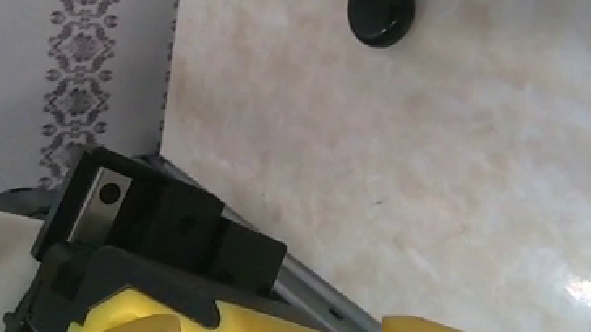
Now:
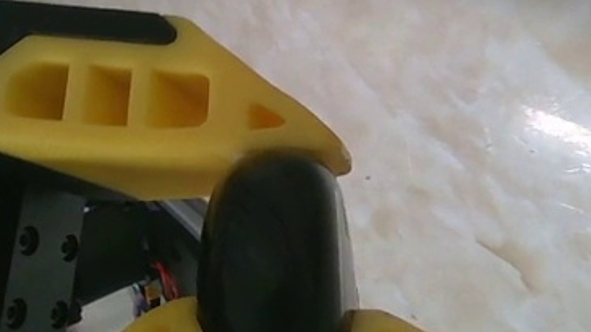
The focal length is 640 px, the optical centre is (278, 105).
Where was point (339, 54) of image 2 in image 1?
[587, 205]
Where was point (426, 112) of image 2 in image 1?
out of view
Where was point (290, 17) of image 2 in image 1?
[533, 168]
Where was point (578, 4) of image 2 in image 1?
out of view
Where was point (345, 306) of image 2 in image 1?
on the gripper
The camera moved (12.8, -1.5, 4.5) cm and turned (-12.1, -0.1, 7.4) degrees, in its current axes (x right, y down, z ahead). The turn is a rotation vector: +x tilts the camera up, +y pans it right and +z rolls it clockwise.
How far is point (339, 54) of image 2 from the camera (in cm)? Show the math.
Match in image 1: (587, 205)
Lens distortion: small
Corrected for the turn = (587, 205) rotated by (12.1, 0.1, -7.4) degrees = (589, 29)
Parallax in x = 589 - 339 = 250 px
Pixels from centre = 589 - 278 = 311 px
Depth = (focal length * move right - pixels from centre * move ahead) / parallax = (640 * 12.8 - 311 * 4.5) / 250 = (8192 - 1399.5) / 250 = 6792.5 / 250 = 27.2 cm
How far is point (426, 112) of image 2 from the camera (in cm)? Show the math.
Match in image 1: out of view, so can't triangulate
Estimated depth: about 23.8 cm
